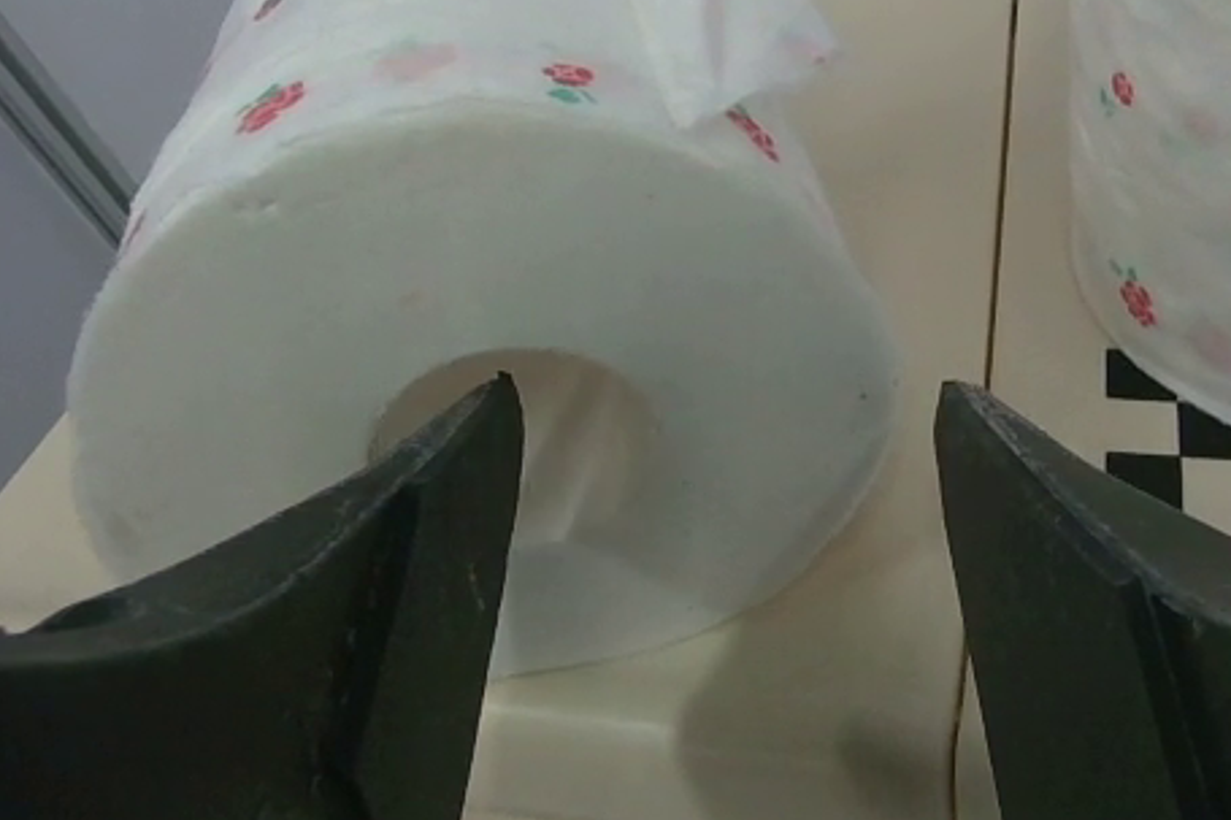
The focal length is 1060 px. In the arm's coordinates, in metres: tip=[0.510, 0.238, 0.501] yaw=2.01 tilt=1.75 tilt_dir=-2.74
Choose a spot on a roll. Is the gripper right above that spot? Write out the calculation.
Roll: pixel (480, 139)
Where the gripper would land: (728, 409)
Offset right in the image ≈ -0.015 m
Offset up in the image ≈ -0.005 m (measured parallel to the ground, though from here the point appears above the landing spot)
Image right, in the arm's axes = (cos(yaw), sin(yaw)) = (cos(2.01), sin(2.01)) = (-0.425, 0.905)
Image up, in the arm's axes = (-sin(yaw), cos(yaw)) = (-0.905, -0.425)
Move = offset right × image right + offset up × image up = -0.015 × (-0.425, 0.905) + (-0.005) × (-0.905, -0.425) = (0.011, -0.011) m
Target = tip + move = (0.510, 0.238) + (0.011, -0.011) = (0.521, 0.227) m
Length of the move = √(0.011² + (-0.011)²) = 0.016 m
Lined up (within 0.02 m)? 0.016 < 0.02, so yes
